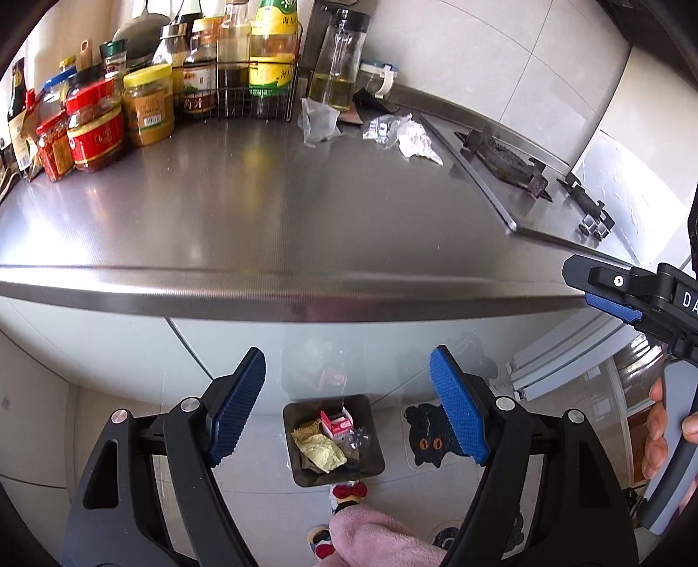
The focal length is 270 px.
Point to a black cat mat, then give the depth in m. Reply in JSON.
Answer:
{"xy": [427, 440], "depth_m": 0.858}

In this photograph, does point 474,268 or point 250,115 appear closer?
point 474,268

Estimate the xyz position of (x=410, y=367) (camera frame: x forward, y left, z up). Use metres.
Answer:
(0.444, -0.107, -0.151)

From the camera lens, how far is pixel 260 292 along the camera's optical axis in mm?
170

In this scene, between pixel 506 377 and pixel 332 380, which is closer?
pixel 332 380

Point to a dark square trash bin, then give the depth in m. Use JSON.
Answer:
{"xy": [377, 462], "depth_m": 0.491}

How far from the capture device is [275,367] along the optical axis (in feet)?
1.180

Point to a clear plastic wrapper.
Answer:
[379,128]

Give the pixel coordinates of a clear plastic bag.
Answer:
[318,120]

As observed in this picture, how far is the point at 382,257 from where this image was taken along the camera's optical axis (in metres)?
0.213

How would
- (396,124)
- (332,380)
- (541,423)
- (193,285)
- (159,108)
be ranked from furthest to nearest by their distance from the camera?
(332,380) → (396,124) → (159,108) → (193,285) → (541,423)

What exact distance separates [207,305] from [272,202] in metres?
0.109

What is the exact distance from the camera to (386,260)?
213mm

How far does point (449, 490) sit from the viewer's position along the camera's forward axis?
0.738m

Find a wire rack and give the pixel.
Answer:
(253, 104)

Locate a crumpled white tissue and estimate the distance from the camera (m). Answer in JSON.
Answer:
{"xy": [416, 139], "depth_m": 0.376}

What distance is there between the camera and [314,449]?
1.697 feet

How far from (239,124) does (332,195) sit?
0.217 m

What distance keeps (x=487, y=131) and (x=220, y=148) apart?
0.562 m

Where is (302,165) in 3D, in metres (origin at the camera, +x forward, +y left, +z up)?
(0.275, 0.051, 0.128)

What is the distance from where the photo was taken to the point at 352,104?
44.4 cm

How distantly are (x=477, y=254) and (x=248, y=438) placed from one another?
2.825ft

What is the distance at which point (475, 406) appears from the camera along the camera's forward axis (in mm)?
70
